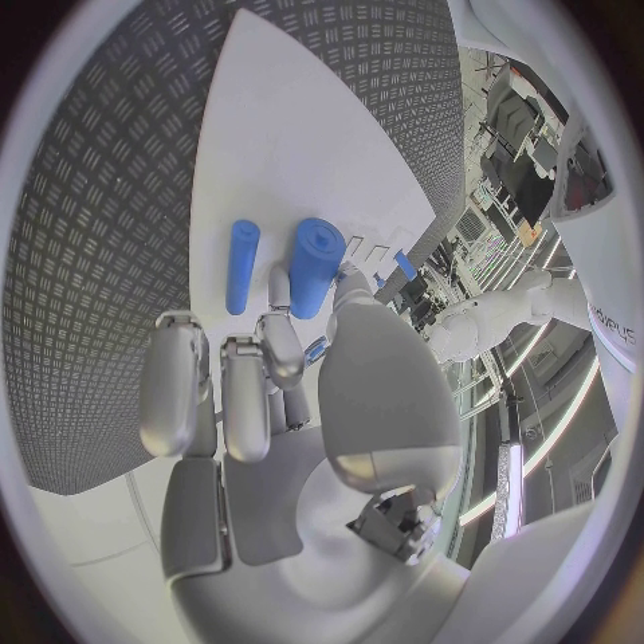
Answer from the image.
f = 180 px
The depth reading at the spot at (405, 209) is 188 millimetres.
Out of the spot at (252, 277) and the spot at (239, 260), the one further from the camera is the spot at (252, 277).
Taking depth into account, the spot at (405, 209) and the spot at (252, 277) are 190 millimetres apart.
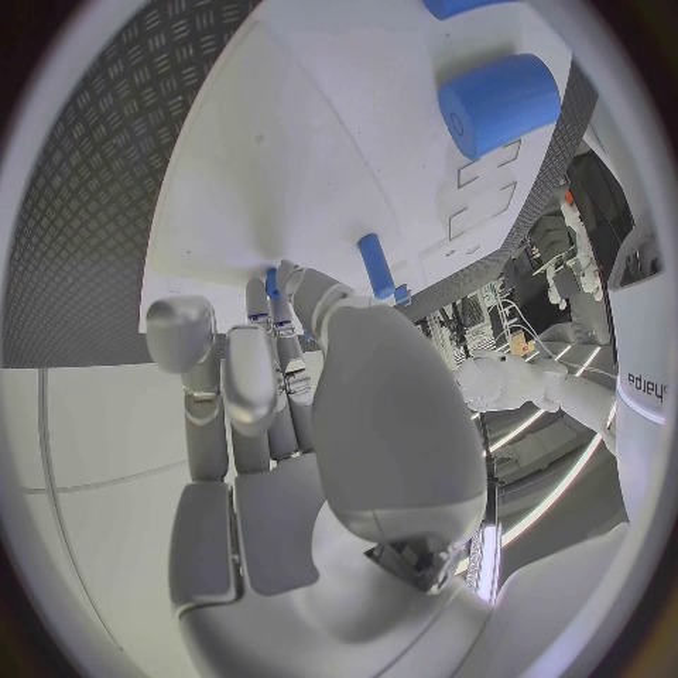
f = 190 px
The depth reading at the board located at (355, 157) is 78 millimetres.
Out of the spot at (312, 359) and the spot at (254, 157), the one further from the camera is the spot at (312, 359).
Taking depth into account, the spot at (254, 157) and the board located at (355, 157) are 49 millimetres apart.
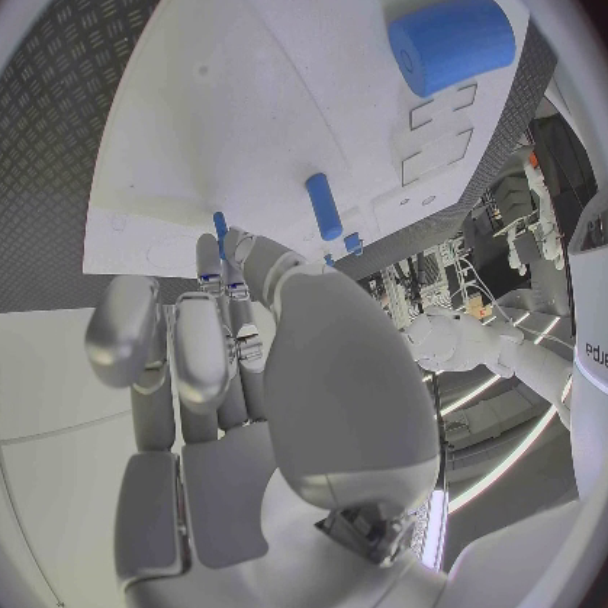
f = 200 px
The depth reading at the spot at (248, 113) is 75 millimetres.
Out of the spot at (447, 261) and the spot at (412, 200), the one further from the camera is the spot at (447, 261).
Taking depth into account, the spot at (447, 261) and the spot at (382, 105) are 3732 millimetres apart.
